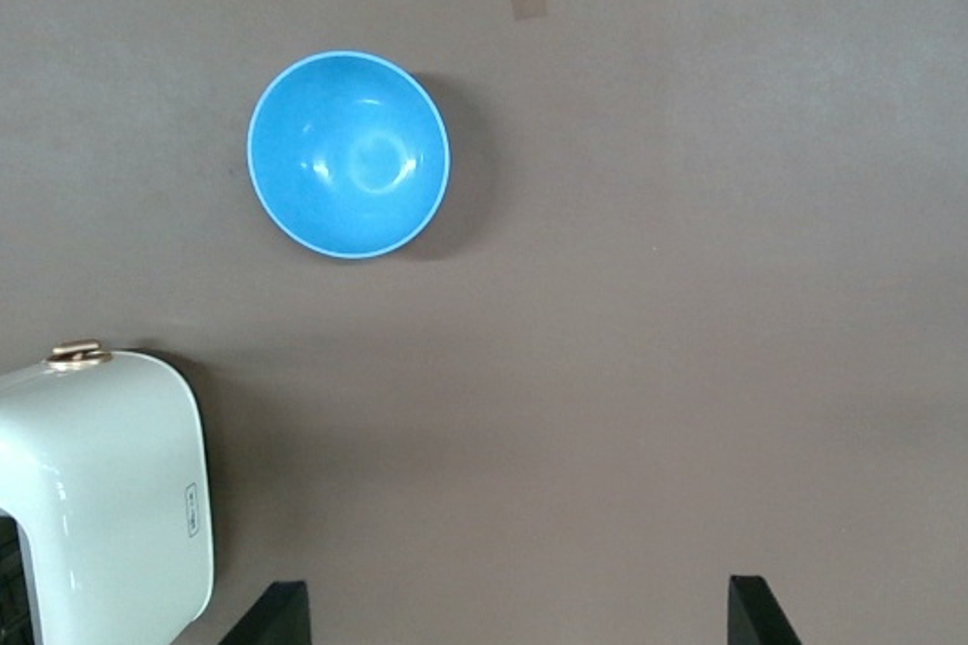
### Say the white toaster is blown leftward. Does it drift toward the middle or the edge of the image?
[A] the middle
[B] the edge
[B]

### In a left-to-right mirrored copy of this picture, which half holds the white toaster: left or right?
[A] right
[B] left
[A]

